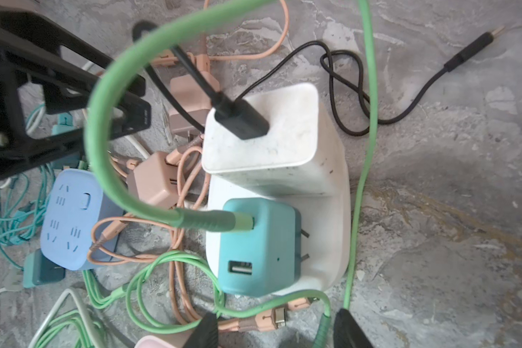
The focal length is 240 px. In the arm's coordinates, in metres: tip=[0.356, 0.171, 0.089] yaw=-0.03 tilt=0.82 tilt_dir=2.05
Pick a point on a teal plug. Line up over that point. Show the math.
Teal plug: pixel (258, 245)
Where the gripper would land: (309, 299)
Error right in the picture ≈ -0.004 m
Error up in the picture ≈ 0.029 m
Picture right, in the arm's axes = (cos(yaw), sin(yaw)) = (cos(-0.03), sin(-0.03)) = (1.000, -0.030)
Picture up, in the arm's axes = (-sin(yaw), cos(yaw)) = (0.030, 1.000)
Move = error right × picture right + error up × picture up = -0.004 × (1.000, -0.030) + 0.029 × (0.030, 1.000) = (-0.003, 0.029) m
New position = tip + move = (0.356, 0.171) + (-0.003, 0.029) = (0.353, 0.200) m
Distance to move = √((-0.003)² + 0.029²) = 0.029 m
Lined up before moving (within 0.02 m)? 0.029 ≥ 0.02, so no
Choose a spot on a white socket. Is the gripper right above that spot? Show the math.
White socket: pixel (330, 215)
Where the gripper would land: (309, 299)
Error right in the picture ≈ 0.016 m
Error up in the picture ≈ 0.044 m
Picture right, in the arm's axes = (cos(yaw), sin(yaw)) = (cos(-0.03), sin(-0.03)) = (1.000, -0.030)
Picture up, in the arm's axes = (-sin(yaw), cos(yaw)) = (0.030, 1.000)
Move = error right × picture right + error up × picture up = 0.016 × (1.000, -0.030) + 0.044 × (0.030, 1.000) = (0.017, 0.044) m
New position = tip + move = (0.356, 0.171) + (0.017, 0.044) = (0.373, 0.215) m
Distance to move = √(0.017² + 0.044²) = 0.047 m
Lined up (within 0.02 m)? 0.047 ≥ 0.02, so no
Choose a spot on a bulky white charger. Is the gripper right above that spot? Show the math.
Bulky white charger: pixel (269, 136)
Where the gripper would land: (309, 299)
Error right in the picture ≈ 0.008 m (measured parallel to the ground, though from here the point appears left of the landing spot)
Error up in the picture ≈ 0.068 m
Picture right, in the arm's axes = (cos(yaw), sin(yaw)) = (cos(-0.03), sin(-0.03)) = (1.000, -0.030)
Picture up, in the arm's axes = (-sin(yaw), cos(yaw)) = (0.030, 1.000)
Move = error right × picture right + error up × picture up = 0.008 × (1.000, -0.030) + 0.068 × (0.030, 1.000) = (0.010, 0.068) m
New position = tip + move = (0.356, 0.171) + (0.010, 0.068) = (0.366, 0.239) m
Distance to move = √(0.010² + 0.068²) = 0.069 m
Lined up (within 0.02 m)? 0.069 ≥ 0.02, so no
